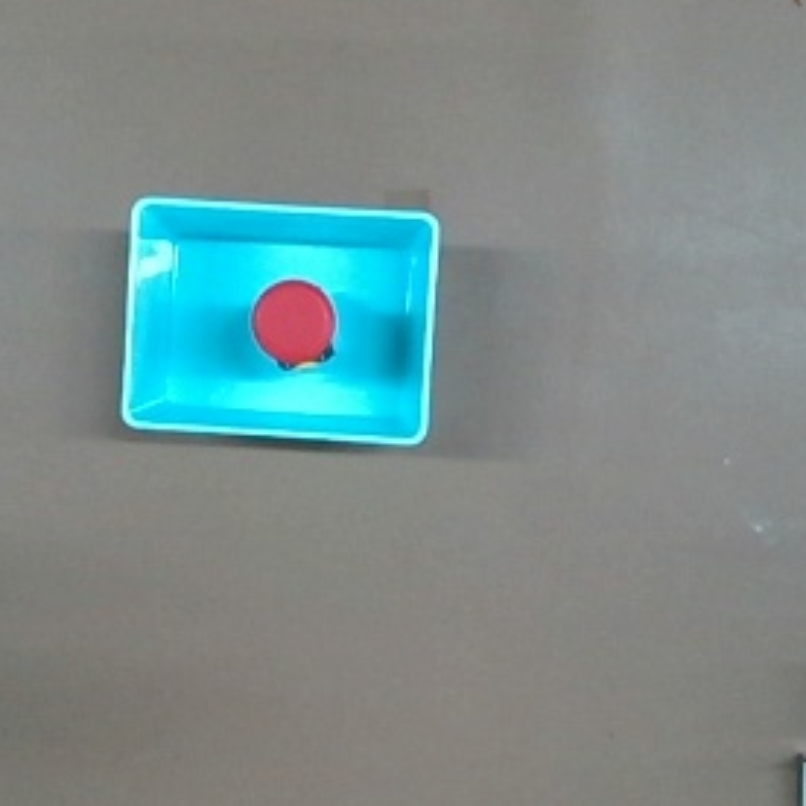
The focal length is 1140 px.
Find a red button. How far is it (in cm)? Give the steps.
Location: (290, 319)
Endpoints: (293, 281), (293, 366)
Apparent size = 366 - 281 = 85 px
True size ~ 4.0 cm
Distance = focal length * true size / apparent size = 1140 * 4.0 / 85 = 53.6 cm
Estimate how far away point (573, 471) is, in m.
0.600
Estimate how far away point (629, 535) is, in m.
0.601
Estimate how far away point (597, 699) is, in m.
0.608
